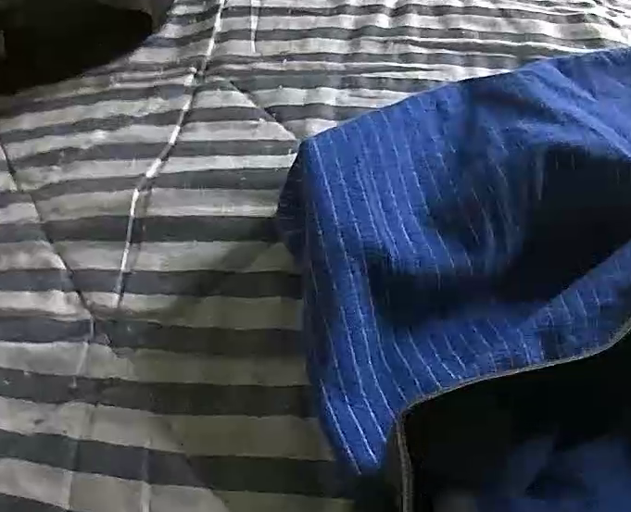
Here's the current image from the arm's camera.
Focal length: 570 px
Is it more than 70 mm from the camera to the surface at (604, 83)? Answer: yes
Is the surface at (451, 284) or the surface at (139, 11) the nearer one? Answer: the surface at (451, 284)
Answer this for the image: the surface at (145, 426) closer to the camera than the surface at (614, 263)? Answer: no
